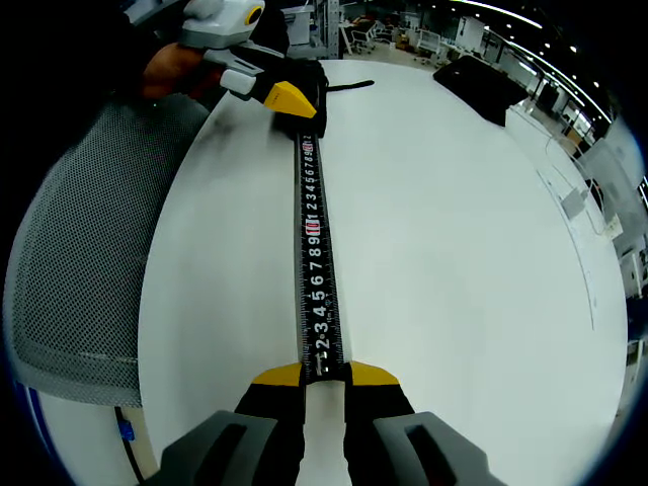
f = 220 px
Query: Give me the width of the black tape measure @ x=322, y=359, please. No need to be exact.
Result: 2 cm.
